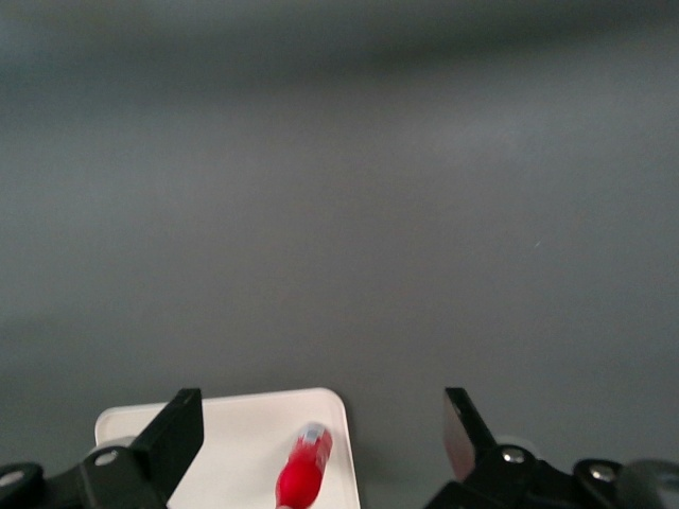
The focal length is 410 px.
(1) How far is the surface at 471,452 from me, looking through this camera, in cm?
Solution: 10.2 cm, roughly.
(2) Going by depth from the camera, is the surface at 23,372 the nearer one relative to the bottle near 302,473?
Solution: No.
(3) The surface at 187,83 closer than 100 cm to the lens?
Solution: Yes.
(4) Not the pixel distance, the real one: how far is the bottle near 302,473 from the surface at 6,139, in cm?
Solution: It comes to 63.3 cm.
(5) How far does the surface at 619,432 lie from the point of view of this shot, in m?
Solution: It's 0.540 m away.
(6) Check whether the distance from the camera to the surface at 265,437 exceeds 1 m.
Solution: No.
